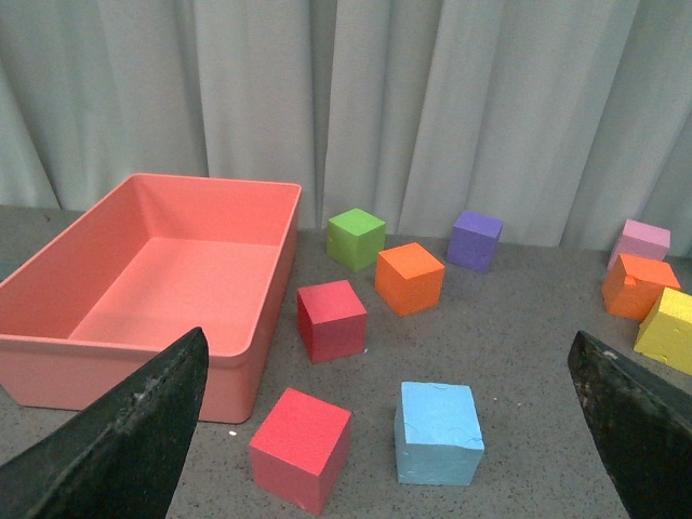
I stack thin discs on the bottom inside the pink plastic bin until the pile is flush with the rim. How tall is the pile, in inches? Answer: 3.9 inches
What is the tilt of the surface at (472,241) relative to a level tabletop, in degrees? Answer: 88°
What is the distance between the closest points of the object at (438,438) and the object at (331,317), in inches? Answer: 3.8 inches
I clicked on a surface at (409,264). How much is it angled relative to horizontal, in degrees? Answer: 0°
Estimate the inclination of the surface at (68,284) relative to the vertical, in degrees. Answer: 1°
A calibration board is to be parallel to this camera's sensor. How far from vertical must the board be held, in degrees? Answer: 33°
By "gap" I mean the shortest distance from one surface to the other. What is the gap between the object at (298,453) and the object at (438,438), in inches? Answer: 1.5 inches
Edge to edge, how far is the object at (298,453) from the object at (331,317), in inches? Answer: 3.4 inches
